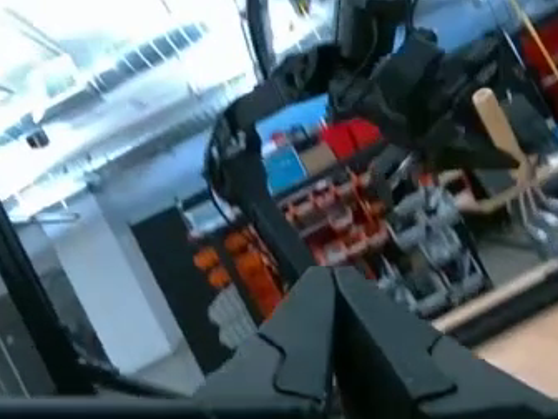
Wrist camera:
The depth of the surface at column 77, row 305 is 525.7 centimeters.
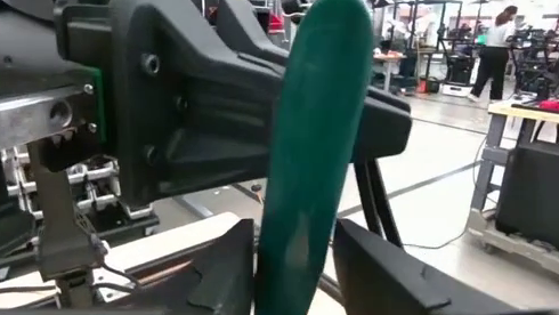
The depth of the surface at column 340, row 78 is 6.9 centimeters.
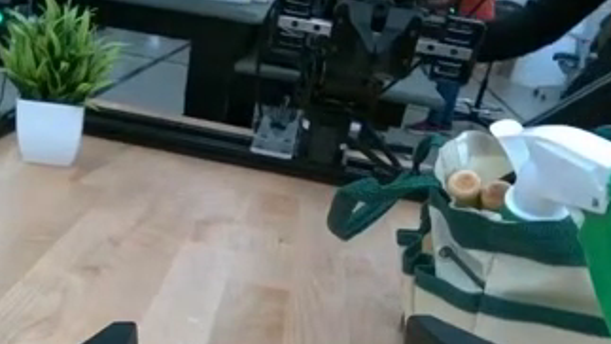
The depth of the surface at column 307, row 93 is 74.0 centimeters.
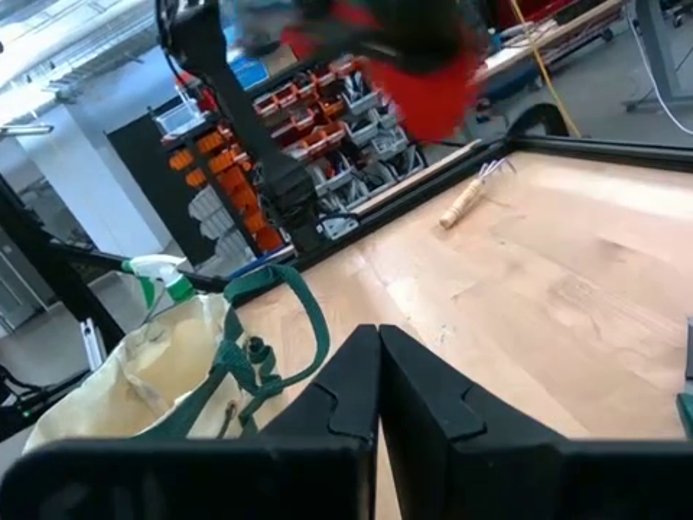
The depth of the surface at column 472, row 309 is 43.4 centimeters.
